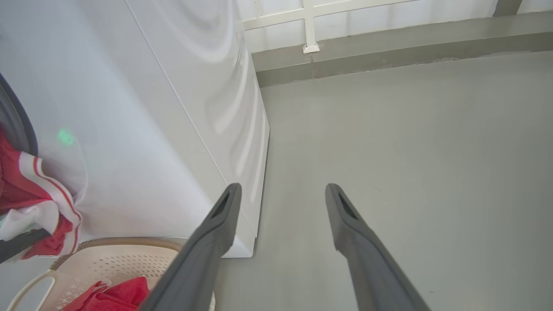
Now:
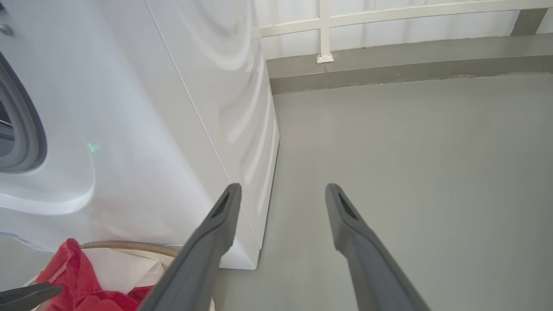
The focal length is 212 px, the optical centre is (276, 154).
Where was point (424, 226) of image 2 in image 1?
[412, 205]
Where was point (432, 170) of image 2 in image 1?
[419, 152]
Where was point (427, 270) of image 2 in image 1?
[415, 245]
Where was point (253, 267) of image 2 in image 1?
[249, 254]
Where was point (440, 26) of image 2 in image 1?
[423, 11]
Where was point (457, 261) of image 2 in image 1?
[443, 236]
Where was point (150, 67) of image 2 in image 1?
[131, 62]
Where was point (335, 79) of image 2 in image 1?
[322, 69]
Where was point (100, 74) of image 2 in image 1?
[83, 70]
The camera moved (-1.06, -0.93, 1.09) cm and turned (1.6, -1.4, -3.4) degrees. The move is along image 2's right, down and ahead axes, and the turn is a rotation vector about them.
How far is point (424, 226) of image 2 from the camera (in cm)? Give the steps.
Match in image 1: (412, 205)
Lens distortion: small
Corrected for the turn = (412, 205) rotated by (-1.6, 1.4, 3.4) degrees = (417, 221)
Shift in x = 417 - 424 = -7 px, too small to triangulate
Depth: about 44.6 cm
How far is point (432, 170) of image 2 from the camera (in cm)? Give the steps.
Match in image 1: (419, 152)
Lens distortion: small
Corrected for the turn = (419, 152) rotated by (-1.6, 1.4, 3.4) degrees = (426, 167)
Shift in x = 426 - 432 = -6 px, too small to triangulate
Depth: about 54.7 cm
